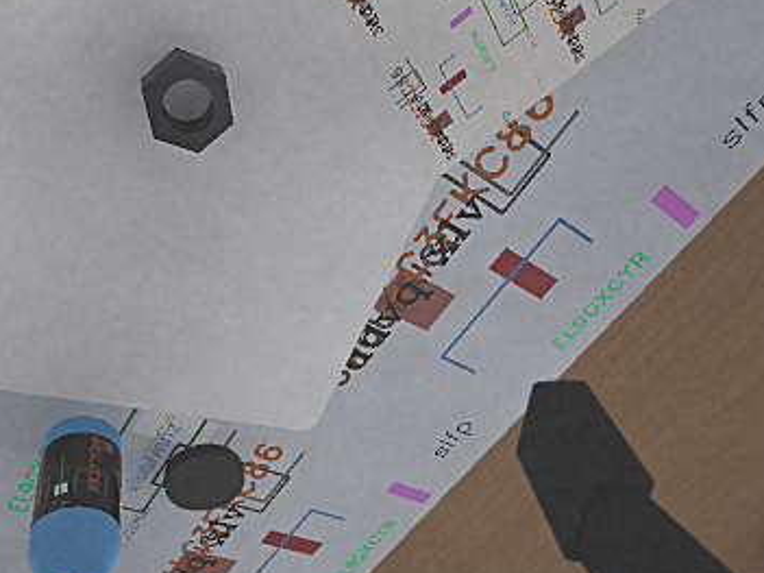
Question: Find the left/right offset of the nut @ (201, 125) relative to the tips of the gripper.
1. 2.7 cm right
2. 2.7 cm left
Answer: 2

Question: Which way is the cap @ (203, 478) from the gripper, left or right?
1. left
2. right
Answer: 1

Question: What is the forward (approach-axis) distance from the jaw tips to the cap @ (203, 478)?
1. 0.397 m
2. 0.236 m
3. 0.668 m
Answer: 2

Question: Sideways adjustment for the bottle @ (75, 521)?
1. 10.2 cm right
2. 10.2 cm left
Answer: 2

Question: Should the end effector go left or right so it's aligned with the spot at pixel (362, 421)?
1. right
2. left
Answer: 1

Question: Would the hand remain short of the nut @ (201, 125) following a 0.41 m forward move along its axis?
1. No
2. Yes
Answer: 1

